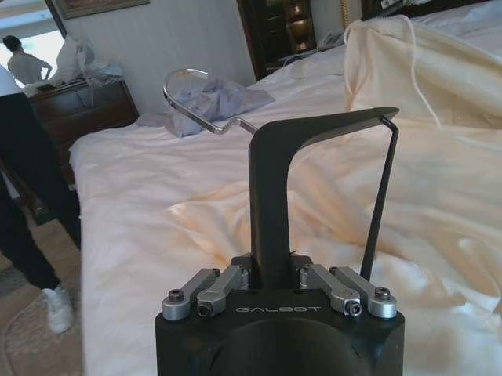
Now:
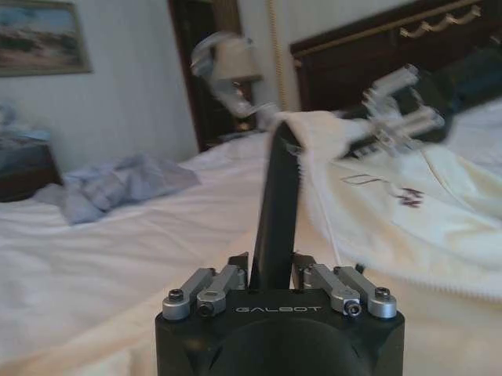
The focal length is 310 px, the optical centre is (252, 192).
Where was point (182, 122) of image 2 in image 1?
[238, 48]
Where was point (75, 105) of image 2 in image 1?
[139, 39]
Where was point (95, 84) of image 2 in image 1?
[154, 15]
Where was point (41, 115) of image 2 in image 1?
[111, 52]
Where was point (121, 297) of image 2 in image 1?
[245, 169]
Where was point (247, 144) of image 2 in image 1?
[311, 63]
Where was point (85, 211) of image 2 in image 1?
[189, 126]
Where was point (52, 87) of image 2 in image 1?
[117, 23]
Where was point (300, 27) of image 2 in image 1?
out of view
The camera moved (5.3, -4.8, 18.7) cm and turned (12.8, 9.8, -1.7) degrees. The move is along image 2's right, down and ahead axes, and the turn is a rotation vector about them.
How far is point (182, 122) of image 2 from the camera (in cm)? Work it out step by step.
In image 1: (238, 48)
Lens distortion: small
Corrected for the turn = (238, 48) rotated by (-12.8, -9.8, 1.7) degrees = (190, 122)
Parallax in x = 190 − 182 = 8 px, too small to triangulate
Depth by eye ≈ 362.7 cm
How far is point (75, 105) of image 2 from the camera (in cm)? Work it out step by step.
In image 1: (139, 39)
Lens distortion: small
Corrected for the turn = (139, 39) rotated by (-12.8, -9.8, 1.7) degrees = (91, 106)
Parallax in x = 91 − 75 = 16 px
Pixels from centre = 91 − 252 = -161 px
Depth = (focal length × move right − pixels from centre × move ahead) / parallax = (310 × 5.3 − (-161) × 18.7) / 16 = (1643 − (-3010.7)) / 16 = 4653.7 / 16 = 290.9 cm
